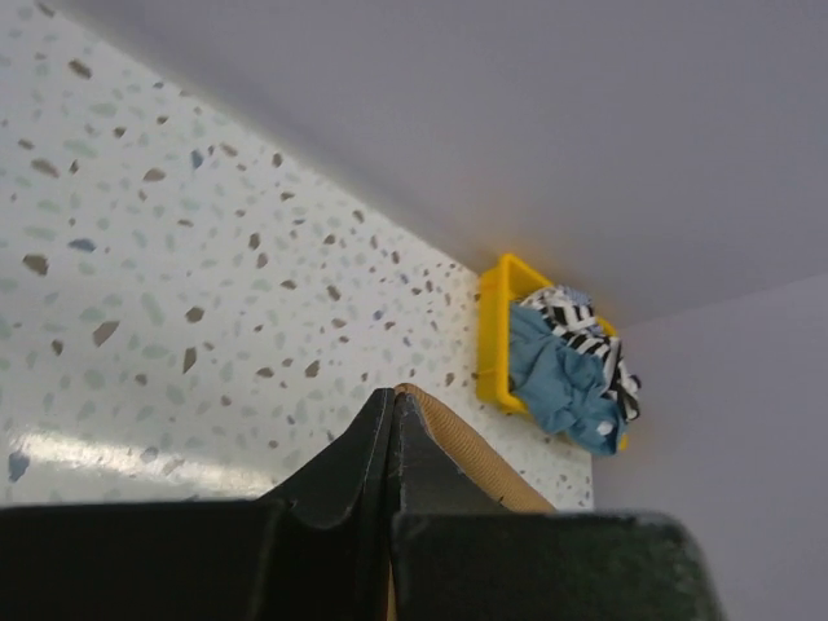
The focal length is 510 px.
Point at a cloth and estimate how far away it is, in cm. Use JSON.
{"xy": [571, 320], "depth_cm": 87.8}
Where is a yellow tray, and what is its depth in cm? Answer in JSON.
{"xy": [510, 281], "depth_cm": 85.6}
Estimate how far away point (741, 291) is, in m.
0.892
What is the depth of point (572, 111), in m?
0.569
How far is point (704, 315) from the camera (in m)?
0.947
